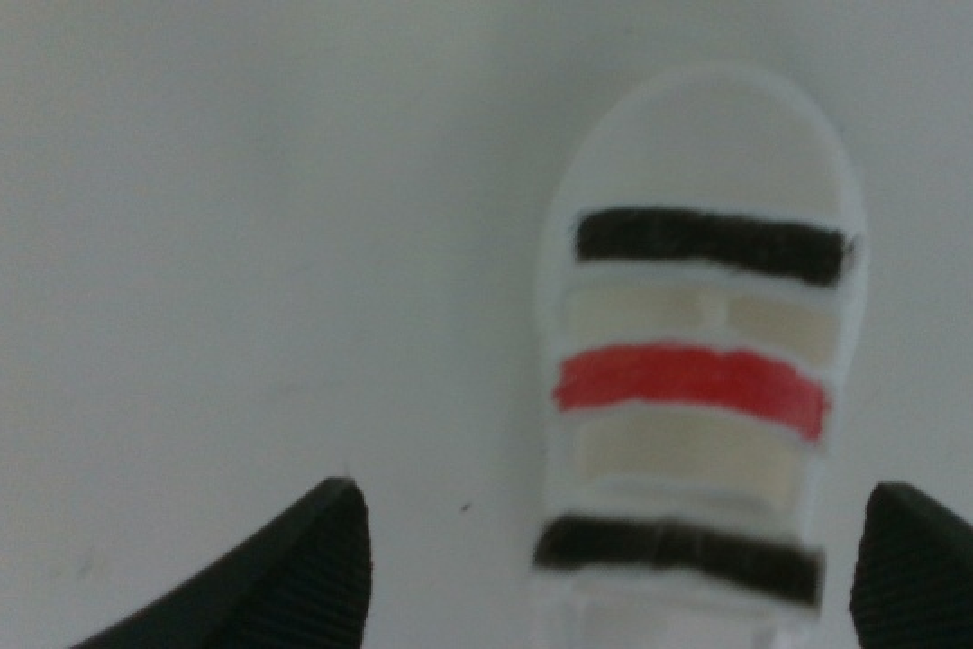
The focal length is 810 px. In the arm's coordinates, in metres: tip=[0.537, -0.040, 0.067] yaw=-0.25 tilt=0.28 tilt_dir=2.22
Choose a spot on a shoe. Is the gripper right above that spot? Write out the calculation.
Shoe: at (698, 377)
Spot straight below the gripper: (611, 540)
Gap right in the picture ≈ 0.011 m
Gap up in the picture ≈ 0.022 m
Picture right, in the arm's axes = (cos(yaw), sin(yaw)) = (cos(-0.25), sin(-0.25)) = (0.969, -0.247)
Picture up, in the arm's axes = (-sin(yaw), cos(yaw)) = (0.247, 0.969)
Move = gap right × picture right + gap up × picture up = 0.011 × (0.969, -0.247) + 0.022 × (0.247, 0.969) = (0.016, 0.019) m
Goal = tip + move = (0.537, -0.040) + (0.016, 0.019) = (0.553, -0.021) m
Length of the move = √(0.016² + 0.019²) = 0.025 m
Lined up (within 0.02 m)? 0.025 ≥ 0.02, so no
